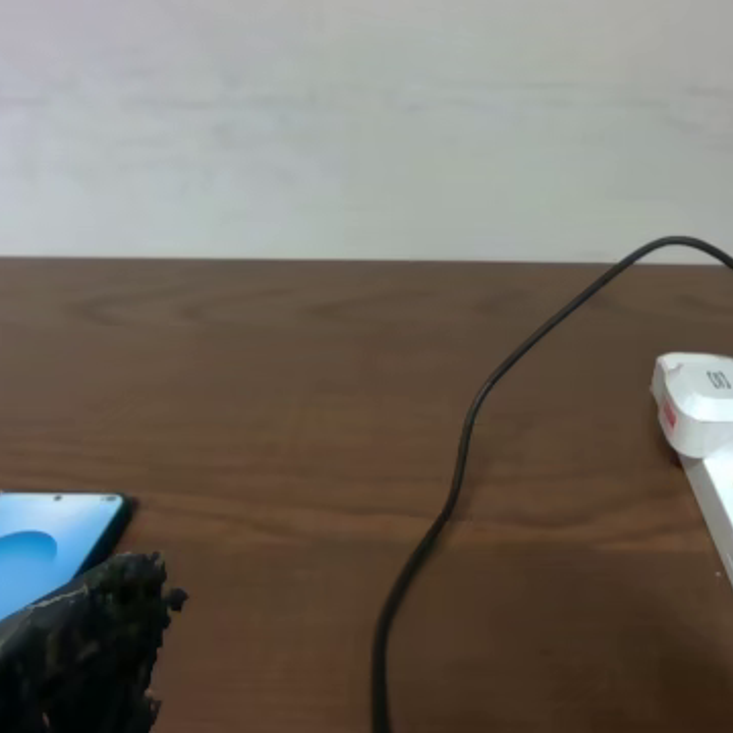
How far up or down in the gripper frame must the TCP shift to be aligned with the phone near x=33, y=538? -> 13.4 centimeters down.
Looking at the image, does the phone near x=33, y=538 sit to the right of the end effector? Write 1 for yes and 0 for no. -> 0
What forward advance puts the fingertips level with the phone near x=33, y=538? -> About 17.5 centimeters.
